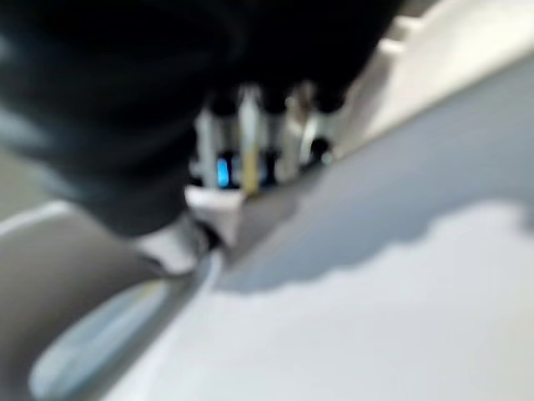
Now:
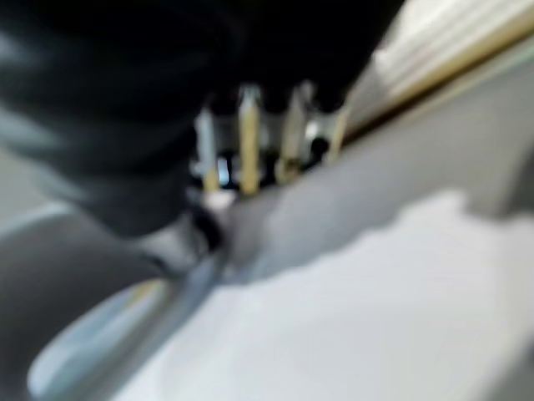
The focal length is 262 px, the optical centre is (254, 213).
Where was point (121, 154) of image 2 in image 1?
on the gripper
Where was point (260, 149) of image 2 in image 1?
moved
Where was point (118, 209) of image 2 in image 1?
on the gripper
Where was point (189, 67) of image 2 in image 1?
on the gripper
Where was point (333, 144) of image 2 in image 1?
on the gripper
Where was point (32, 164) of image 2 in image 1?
on the gripper
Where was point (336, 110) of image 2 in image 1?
on the gripper
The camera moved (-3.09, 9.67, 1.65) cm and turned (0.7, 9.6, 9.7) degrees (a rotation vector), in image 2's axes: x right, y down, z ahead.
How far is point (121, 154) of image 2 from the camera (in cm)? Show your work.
Same point in image 1: it moves with the camera, so can't triangulate
Estimated depth ≈ 6.3 cm
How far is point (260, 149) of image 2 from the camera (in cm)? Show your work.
Same point in image 1: it moved, so can't triangulate
Estimated depth ≈ 13.1 cm
